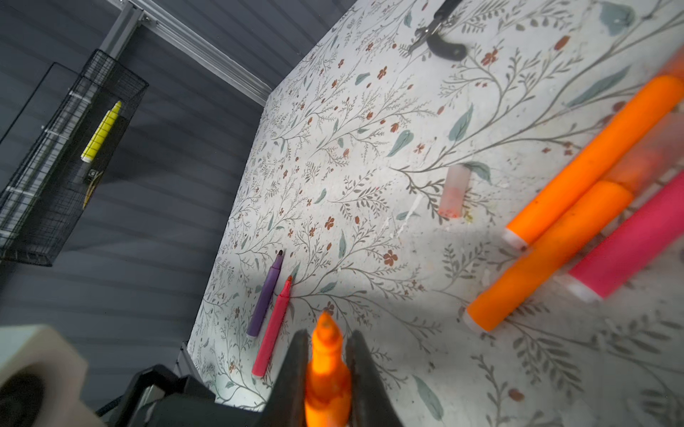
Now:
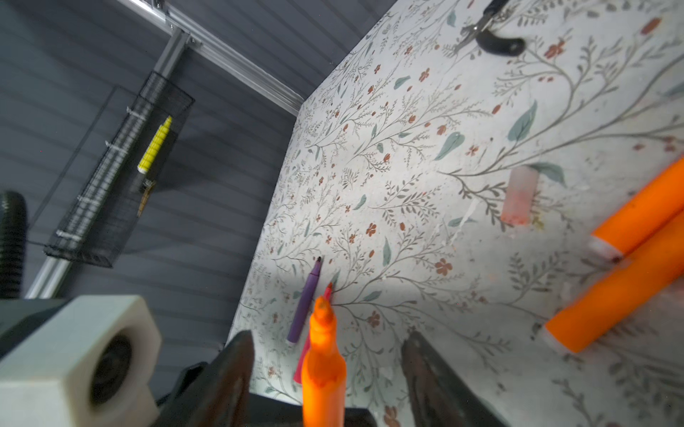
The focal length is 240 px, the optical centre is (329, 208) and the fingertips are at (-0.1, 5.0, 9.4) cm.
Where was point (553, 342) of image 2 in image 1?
[471, 324]
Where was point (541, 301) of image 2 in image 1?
[467, 287]
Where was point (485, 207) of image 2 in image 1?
[427, 202]
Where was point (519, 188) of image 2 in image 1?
[454, 185]
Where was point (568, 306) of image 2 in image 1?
[485, 291]
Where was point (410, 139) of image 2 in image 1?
[367, 135]
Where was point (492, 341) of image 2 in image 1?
[426, 324]
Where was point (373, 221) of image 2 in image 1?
[332, 214]
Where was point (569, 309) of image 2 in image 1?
[485, 293]
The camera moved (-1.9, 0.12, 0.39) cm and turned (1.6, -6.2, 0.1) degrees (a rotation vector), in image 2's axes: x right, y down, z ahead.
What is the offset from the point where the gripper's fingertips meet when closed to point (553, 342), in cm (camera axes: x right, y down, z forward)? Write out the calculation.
In image 1: (471, 324)
Lens distortion: small
Without the rotation = (471, 324) rotated by (-1.6, 6.2, -0.1) degrees = (511, 341)
Parallax in x = 511 - 553 = -42 px
Pixels from centre = 511 - 329 = 182 px
Depth = (focal length * move right - pixels from centre * move ahead) / parallax = (240 * (-1.9) - 182 * 0.39) / (-42) = (-456 - 70.98) / (-42) = -526.98 / (-42) = 12.5 cm
Right of the camera ~ 11.7 cm
Down from the camera ~ 6.6 cm
Offset = (right, down, depth) - fingertips = (11.7, 6.6, 12.5) - (-0.1, 5.0, 9.4) = (11.8, 1.6, 3.1) cm
If I closed now, would that point be between the fingertips? no
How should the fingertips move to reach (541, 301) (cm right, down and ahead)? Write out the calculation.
In image 1: (467, 287)
Lens distortion: small
Without the rotation = (467, 287) rotated by (-1.6, 6.2, -0.1) degrees = (506, 300)
Parallax in x = 506 - 541 = -35 px
Pixels from centre = 506 - 329 = 177 px
Depth = (focal length * move right - pixels from centre * move ahead) / parallax = (240 * (-1.9) - 177 * 0.39) / (-35) = (-456 - 69.03) / (-35) = -525.03 / (-35) = 15.0 cm
Right of the camera ~ 13.3 cm
Down from the camera ~ 5.5 cm
Offset = (right, down, depth) - fingertips = (13.3, 5.5, 15.0) - (-0.1, 5.0, 9.4) = (13.4, 0.5, 5.6) cm
If I closed now, would that point be between the fingertips? no
